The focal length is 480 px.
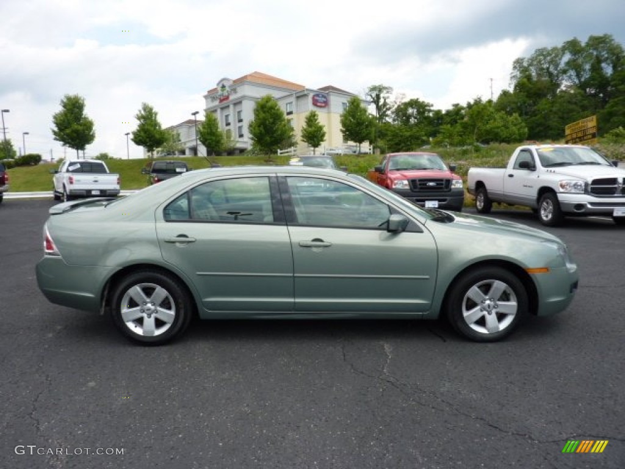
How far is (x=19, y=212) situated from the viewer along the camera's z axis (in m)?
15.9

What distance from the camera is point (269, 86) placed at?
73812 mm

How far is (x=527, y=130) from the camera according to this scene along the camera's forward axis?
6400 centimetres

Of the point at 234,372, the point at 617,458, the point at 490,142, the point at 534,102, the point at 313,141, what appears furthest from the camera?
the point at 534,102

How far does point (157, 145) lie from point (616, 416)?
152ft

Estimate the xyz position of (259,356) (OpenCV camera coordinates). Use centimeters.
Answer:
(-42, 97, 378)

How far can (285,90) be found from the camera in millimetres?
75562

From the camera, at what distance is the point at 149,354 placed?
3.84m

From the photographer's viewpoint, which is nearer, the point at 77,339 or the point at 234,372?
the point at 234,372

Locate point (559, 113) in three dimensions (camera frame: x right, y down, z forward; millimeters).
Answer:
(34759, -17015, 66875)

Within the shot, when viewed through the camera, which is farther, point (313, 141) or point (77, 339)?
point (313, 141)

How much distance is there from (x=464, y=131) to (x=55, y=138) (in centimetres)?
3596

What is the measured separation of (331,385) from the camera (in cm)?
329

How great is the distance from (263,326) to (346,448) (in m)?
2.06

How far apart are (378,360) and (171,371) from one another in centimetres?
156

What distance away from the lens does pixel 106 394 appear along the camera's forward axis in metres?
3.18

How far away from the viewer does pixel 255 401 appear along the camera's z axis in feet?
10.1

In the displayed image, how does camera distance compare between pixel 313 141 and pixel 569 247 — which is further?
pixel 313 141

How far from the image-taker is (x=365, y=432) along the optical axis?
271cm

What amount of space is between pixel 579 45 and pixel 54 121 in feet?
262

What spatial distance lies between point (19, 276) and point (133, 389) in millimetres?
4379

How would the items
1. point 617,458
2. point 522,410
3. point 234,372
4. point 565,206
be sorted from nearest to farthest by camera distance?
point 617,458, point 522,410, point 234,372, point 565,206

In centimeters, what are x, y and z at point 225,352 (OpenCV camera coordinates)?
(-71, 96, 388)
